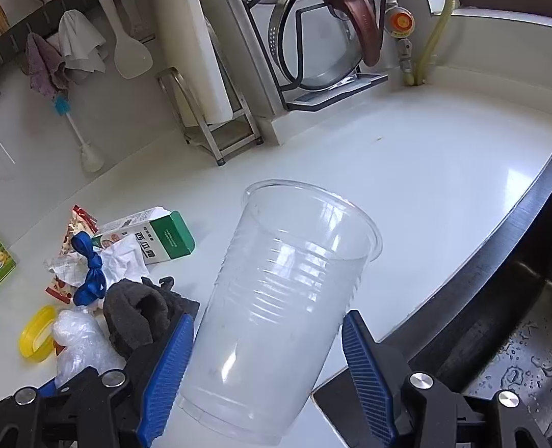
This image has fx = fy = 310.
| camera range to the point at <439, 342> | 16.7 centimetres. |
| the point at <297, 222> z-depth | 12.4 centimetres. |
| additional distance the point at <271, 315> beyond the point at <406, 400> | 4.4 centimetres. |
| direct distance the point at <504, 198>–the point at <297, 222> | 22.7 centimetres. |
